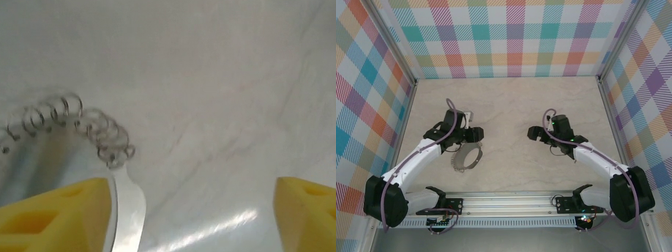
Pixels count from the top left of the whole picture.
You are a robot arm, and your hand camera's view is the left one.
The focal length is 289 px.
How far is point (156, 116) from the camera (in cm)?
23.1
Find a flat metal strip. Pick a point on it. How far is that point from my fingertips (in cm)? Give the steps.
Where the fingertips would meet: pixel (192, 192), depth ≈ 9.3 cm
Flat metal strip: pixel (128, 218), depth ≈ 21.1 cm
Forward = object depth − fingertip depth = 21.1 − 9.3 = 11.8 cm
Right of the fingertips ≈ -4.6 cm
Down from the fingertips ≈ 6.5 cm
Straight-line distance = √(forward² + right² + down²) = √(11.8² + (-4.6)² + 6.5²) = 14.2 cm
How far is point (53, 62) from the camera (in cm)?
20.7
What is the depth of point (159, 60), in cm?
23.8
